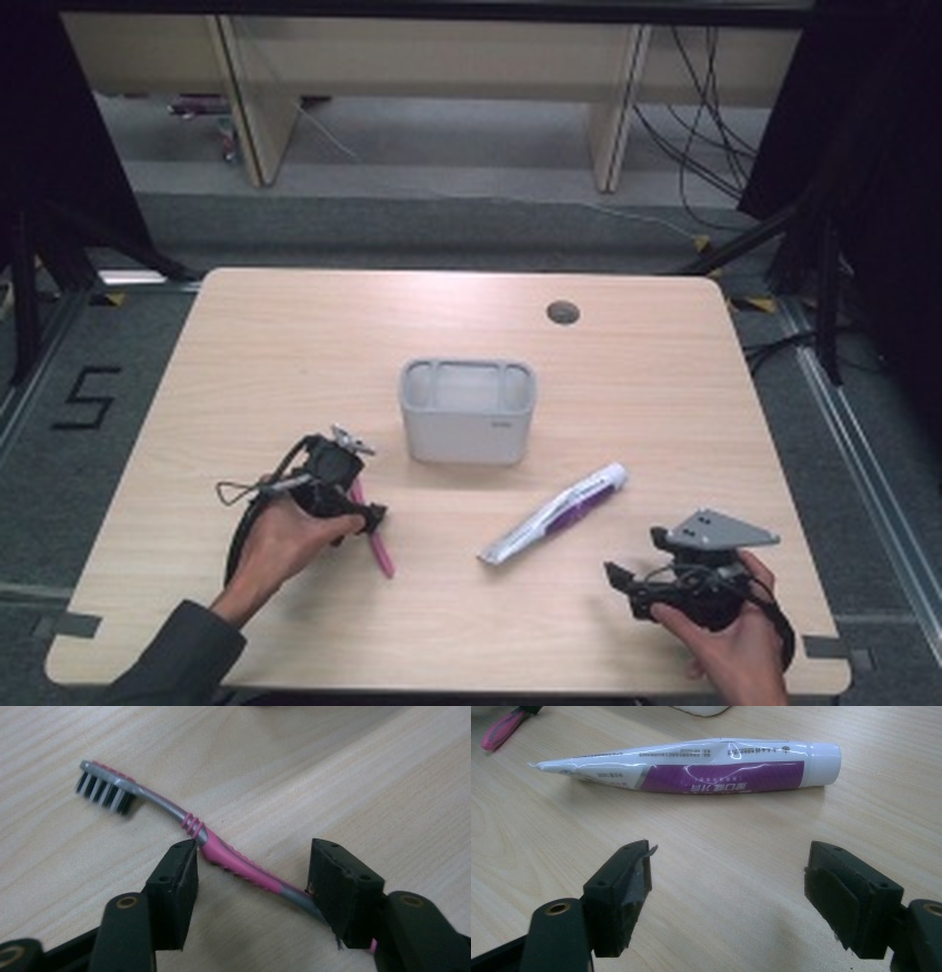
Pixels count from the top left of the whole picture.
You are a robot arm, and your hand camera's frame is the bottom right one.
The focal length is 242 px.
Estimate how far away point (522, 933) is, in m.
0.13
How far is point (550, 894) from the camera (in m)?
0.14
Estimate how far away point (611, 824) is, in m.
0.17
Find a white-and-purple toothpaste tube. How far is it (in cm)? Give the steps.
Location: (705, 767)
Edge pixels: (684, 742), (684, 793)
Span in the image = 793 - 742 = 51 px
True span ≈ 3.3 cm
Distance = focal length * true span / span in the image = 242 * 3.3 / 51 = 15.7 cm
